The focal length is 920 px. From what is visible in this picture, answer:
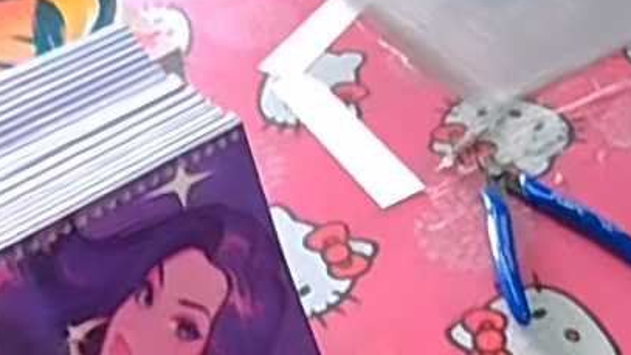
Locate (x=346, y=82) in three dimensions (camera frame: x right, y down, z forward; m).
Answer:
(0.021, -0.064, 0.615)

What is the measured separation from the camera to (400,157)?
0.56 m

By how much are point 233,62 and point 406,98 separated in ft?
0.42

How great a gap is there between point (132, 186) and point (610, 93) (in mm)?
355

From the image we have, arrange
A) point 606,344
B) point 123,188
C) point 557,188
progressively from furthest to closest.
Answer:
point 557,188, point 606,344, point 123,188

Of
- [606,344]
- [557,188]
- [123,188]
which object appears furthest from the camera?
[557,188]

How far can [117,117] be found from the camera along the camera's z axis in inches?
15.32

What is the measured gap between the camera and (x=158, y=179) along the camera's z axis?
1.209ft

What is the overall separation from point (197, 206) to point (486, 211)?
0.20 m

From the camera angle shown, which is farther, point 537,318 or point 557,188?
point 557,188

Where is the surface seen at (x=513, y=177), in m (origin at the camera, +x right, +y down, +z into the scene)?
(0.117, 0.000, 0.533)

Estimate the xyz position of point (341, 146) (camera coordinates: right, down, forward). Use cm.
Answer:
(1.7, -1.9, 57.4)

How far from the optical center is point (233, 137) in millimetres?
381

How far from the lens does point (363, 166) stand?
0.56 metres

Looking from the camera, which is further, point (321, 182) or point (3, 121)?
point (321, 182)

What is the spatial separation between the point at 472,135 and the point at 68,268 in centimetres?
29.4

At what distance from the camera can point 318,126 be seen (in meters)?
0.59

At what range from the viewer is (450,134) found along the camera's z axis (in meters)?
0.57

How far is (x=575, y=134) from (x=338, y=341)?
0.21 m

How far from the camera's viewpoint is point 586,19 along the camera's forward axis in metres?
0.65

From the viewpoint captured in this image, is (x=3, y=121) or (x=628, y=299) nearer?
(x=3, y=121)

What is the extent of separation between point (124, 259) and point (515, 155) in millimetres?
274

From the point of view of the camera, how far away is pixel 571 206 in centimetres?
50.3
